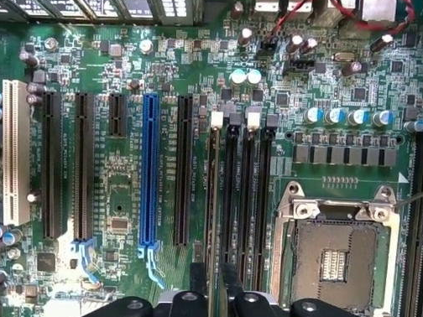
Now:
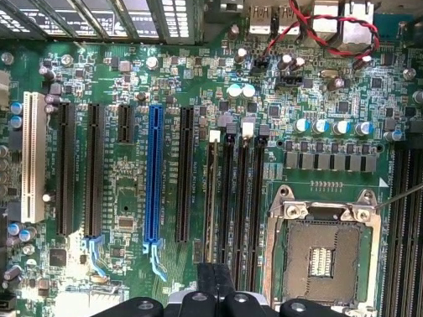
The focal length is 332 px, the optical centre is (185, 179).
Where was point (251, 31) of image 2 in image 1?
[257, 8]
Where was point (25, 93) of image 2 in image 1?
[4, 81]
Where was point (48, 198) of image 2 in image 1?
[33, 198]
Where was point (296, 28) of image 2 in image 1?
[308, 4]
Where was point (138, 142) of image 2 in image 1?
[131, 136]
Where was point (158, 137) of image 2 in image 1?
[153, 130]
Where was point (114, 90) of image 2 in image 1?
[104, 78]
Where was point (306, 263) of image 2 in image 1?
[317, 267]
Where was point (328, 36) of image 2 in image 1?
[345, 13]
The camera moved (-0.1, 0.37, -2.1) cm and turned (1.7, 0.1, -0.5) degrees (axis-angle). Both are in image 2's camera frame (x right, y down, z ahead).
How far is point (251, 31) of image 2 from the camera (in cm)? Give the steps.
Match in image 1: (257, 8)
Lens distortion: small
Without the rotation = (257, 8) rotated by (-1.7, -0.1, 0.5) degrees = (257, 21)
Disparity in y = 21 - 31 = -10 px
Pixels from centre = 21 - 179 = -158 px
Depth = (focal length * move down - pixels from centre * move ahead) / disparity = (332 * 0.37 - (-158) * (-2.1)) / (-10) = (122.84 - 331.8) / (-10) = -208.96 / (-10) = 20.9 cm
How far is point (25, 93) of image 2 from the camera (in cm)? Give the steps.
Match in image 1: (4, 81)
Lens distortion: small
Without the rotation = (4, 81) rotated by (-1.7, -0.1, 0.5) degrees = (6, 90)
Disparity in x = 6 - 25 = -19 px
Pixels from centre = 6 - 185 = -179 px
Depth = (focal length * move right - pixels from centre * move ahead) / disparity = (332 * (-0.1) - (-179) * (-2.1)) / (-19) = (-33.2 - 375.9) / (-19) = -409.1 / (-19) = 21.5 cm
